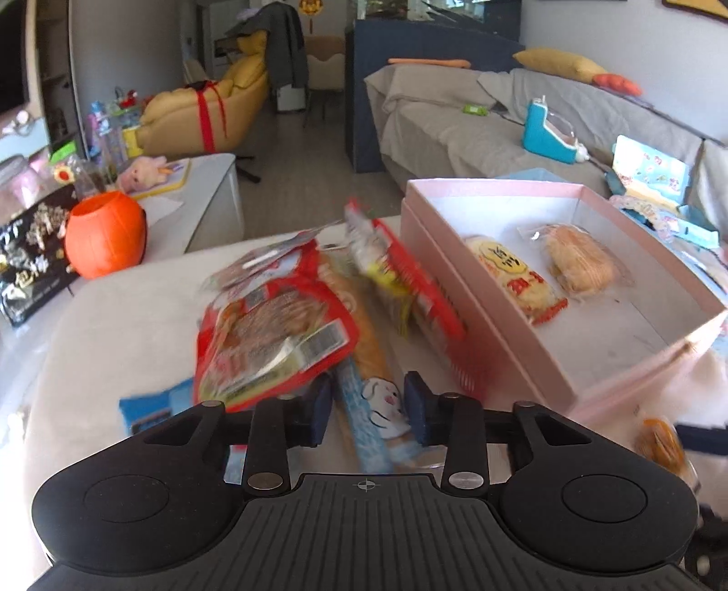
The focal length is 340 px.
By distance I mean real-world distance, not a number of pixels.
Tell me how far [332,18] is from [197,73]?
2076mm

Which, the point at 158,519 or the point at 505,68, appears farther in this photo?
the point at 505,68

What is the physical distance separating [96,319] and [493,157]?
90.3cm

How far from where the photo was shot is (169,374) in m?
0.185

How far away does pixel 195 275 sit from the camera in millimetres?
260

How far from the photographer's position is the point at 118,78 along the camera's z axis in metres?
2.166

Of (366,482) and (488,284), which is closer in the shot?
(366,482)

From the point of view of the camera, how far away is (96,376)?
0.585 ft

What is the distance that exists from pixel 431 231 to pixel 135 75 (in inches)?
165.18

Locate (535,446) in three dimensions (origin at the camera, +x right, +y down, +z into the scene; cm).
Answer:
(4.0, 3.4, 6.7)

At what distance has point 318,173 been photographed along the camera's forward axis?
1.878m

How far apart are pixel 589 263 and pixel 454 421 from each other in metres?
0.217

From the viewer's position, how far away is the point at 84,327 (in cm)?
21.2

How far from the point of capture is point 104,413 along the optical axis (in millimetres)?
158

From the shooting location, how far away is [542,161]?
783 millimetres

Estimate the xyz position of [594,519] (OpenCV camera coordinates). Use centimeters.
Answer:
(4.2, 4.0, 4.2)

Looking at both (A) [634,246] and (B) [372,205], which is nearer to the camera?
(A) [634,246]

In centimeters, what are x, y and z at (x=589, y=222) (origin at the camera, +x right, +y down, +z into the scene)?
(21.9, -7.5, 27.3)

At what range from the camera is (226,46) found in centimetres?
413.6

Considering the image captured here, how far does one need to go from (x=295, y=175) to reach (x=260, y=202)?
0.381 meters

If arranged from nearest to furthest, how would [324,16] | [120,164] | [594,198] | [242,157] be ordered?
[594,198] < [242,157] < [120,164] < [324,16]

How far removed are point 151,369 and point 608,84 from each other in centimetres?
154.5

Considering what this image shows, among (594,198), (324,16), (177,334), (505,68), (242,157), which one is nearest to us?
(177,334)
